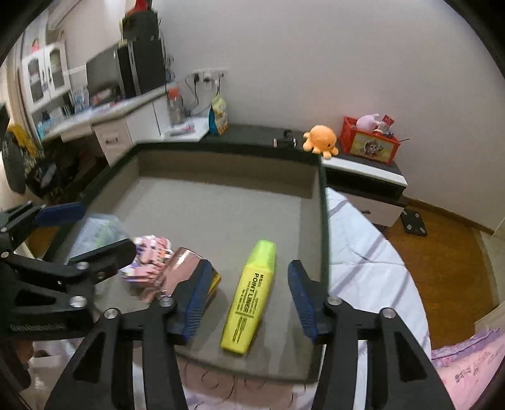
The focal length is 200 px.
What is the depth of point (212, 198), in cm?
23.8
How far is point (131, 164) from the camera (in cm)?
25.6
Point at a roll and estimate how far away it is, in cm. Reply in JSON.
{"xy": [176, 268], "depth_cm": 13.5}
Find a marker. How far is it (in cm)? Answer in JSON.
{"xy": [249, 296], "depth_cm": 13.7}
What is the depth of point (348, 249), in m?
0.183
